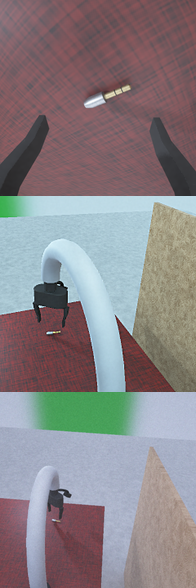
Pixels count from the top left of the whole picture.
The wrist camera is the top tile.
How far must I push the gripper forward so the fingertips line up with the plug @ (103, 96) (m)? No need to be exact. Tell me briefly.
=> Looking down the gripper's axis, the fingertips are behind the plug @ (103, 96) by 0.04m.
